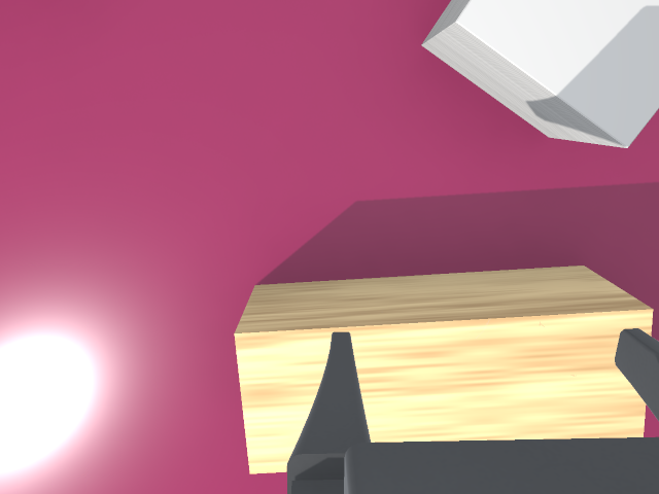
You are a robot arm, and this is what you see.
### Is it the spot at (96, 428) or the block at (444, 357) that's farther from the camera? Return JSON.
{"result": "spot at (96, 428)"}

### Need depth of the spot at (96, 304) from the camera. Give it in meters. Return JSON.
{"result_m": 0.24}

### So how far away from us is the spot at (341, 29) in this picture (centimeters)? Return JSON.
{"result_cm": 21}

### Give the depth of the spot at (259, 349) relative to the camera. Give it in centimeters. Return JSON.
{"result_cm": 19}

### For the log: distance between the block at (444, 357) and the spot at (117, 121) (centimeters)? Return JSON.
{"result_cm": 15}

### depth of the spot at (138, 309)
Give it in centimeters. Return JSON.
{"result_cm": 24}

